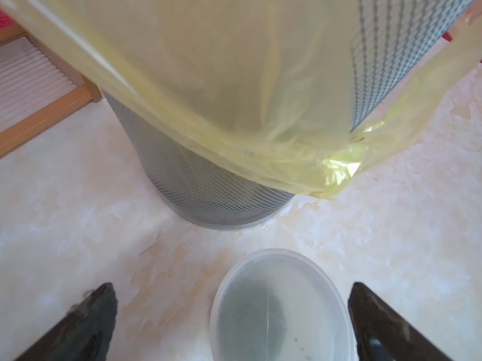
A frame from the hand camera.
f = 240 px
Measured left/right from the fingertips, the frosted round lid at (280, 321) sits 4 cm right.
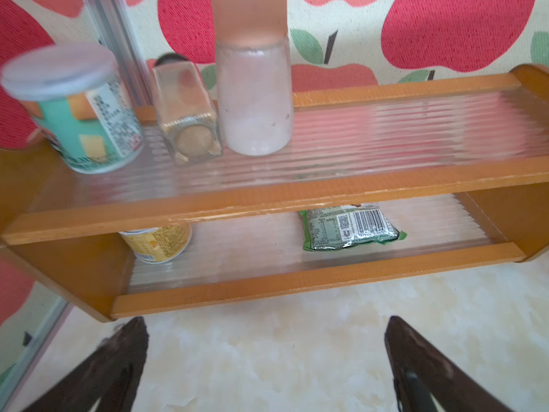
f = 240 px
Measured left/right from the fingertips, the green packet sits 9 cm right.
